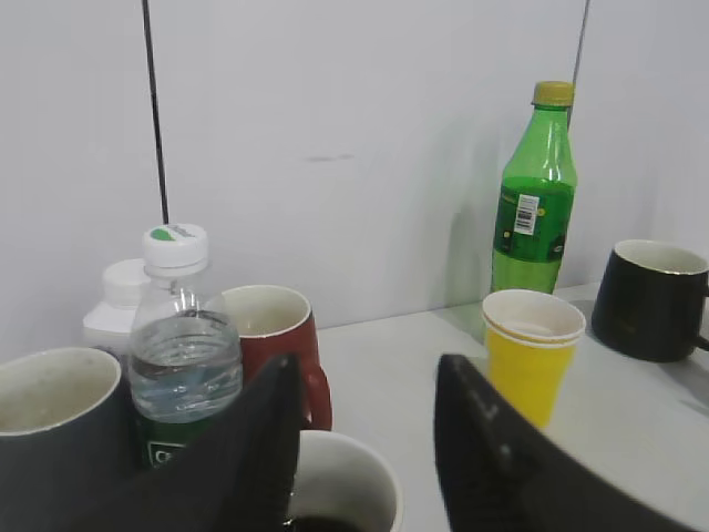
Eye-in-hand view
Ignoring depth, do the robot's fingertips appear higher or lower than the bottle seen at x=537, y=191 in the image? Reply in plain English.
The robot's fingertips are lower in the image.
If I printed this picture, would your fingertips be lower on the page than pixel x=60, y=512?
No.
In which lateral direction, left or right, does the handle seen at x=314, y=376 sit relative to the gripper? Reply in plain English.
Easy: left.
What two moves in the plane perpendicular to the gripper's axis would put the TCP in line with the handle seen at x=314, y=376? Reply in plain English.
Move the gripper 3.0 centimeters left and 12.7 centimeters down.
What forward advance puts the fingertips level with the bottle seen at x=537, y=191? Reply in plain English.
32.6 centimeters.
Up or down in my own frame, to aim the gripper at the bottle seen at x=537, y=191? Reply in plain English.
Move down.
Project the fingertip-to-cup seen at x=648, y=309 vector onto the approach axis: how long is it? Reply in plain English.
Close to 33.1 centimeters.
